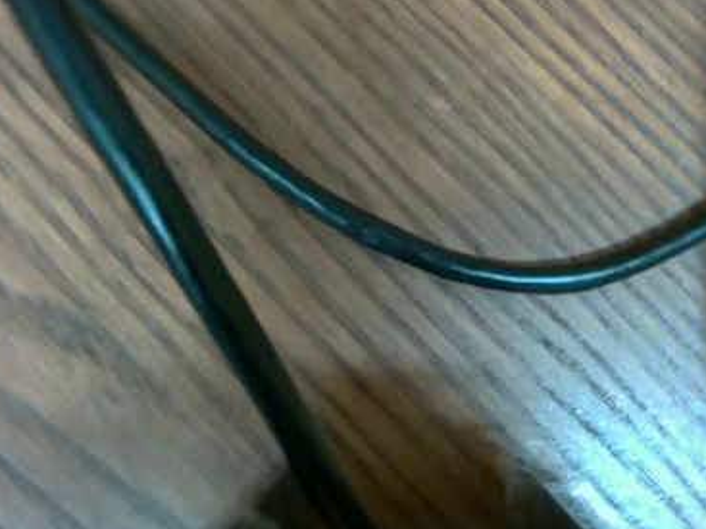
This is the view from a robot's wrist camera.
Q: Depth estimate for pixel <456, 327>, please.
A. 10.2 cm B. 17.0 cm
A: A
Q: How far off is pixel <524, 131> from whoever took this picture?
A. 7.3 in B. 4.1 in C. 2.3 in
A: B
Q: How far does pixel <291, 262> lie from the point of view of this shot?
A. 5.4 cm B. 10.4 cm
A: B
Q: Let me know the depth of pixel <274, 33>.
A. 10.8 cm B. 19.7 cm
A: A
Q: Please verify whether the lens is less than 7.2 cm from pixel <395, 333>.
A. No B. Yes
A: A
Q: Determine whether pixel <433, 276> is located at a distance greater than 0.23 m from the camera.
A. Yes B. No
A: B
